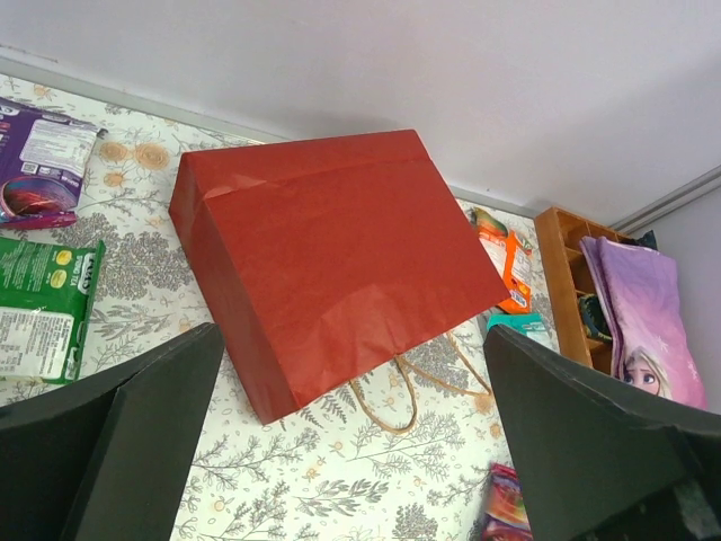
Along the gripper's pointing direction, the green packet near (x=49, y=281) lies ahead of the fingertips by 0.171 metres.
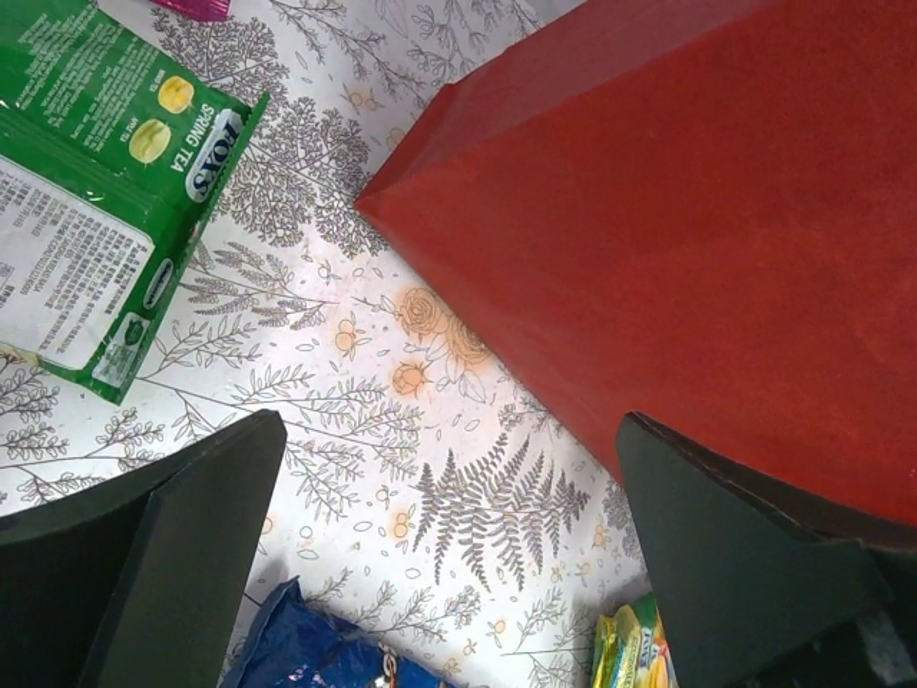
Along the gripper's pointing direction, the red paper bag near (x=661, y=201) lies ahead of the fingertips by 0.080 metres.
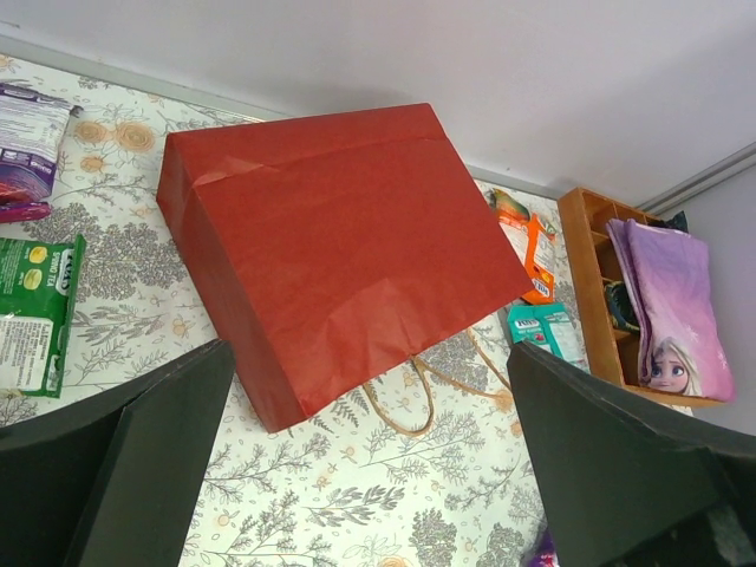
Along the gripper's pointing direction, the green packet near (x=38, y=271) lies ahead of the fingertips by 0.175 metres.
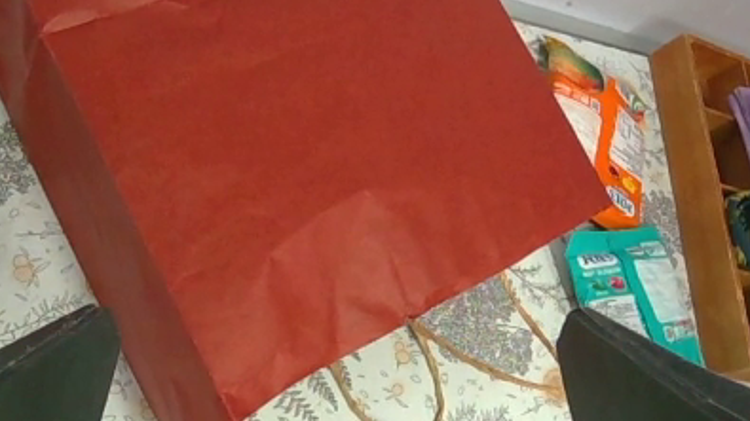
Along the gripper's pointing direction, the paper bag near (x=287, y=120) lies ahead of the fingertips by 0.215 metres.
